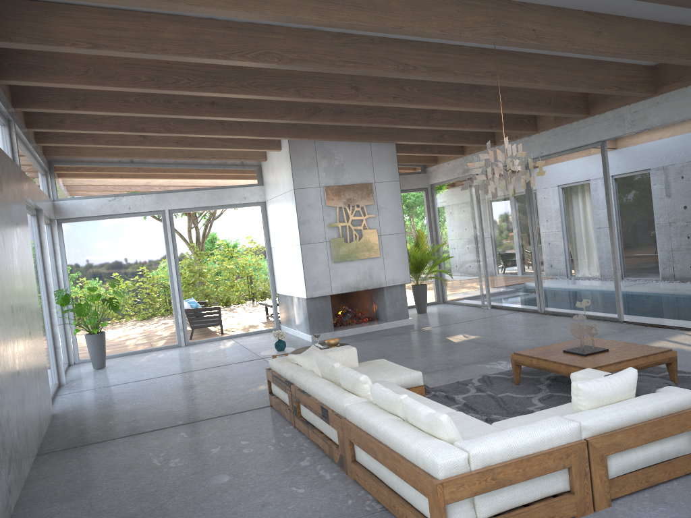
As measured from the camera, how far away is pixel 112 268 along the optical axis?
11.3 meters

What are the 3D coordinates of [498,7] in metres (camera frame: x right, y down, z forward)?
(1.42, -2.34, 5.56)

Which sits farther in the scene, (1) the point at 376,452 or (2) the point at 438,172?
(2) the point at 438,172

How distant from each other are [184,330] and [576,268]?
730 centimetres

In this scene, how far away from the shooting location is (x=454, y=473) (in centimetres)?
313

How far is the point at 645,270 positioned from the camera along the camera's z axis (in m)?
13.7

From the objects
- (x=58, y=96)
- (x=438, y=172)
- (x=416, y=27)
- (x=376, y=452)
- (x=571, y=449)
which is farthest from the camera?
(x=438, y=172)

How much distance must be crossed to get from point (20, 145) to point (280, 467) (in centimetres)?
613

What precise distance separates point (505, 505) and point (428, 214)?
424 inches

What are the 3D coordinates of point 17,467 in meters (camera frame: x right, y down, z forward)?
(-2.62, 1.67, 4.77)

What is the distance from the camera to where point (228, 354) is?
33.3 feet

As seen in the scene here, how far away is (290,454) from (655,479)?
8.81 ft

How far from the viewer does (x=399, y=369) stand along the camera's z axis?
6193 millimetres

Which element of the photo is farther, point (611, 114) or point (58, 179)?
point (58, 179)

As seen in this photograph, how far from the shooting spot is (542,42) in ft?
18.8

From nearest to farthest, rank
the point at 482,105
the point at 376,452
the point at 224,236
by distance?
the point at 376,452, the point at 482,105, the point at 224,236

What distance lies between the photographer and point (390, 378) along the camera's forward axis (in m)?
6.02

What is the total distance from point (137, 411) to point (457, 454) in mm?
4923

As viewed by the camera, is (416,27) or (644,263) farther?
(644,263)

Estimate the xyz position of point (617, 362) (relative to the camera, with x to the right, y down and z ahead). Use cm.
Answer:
(242, 92, 534)

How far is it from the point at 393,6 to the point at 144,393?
568 cm

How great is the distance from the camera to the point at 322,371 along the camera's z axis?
5.37 m

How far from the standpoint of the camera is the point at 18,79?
6225 millimetres
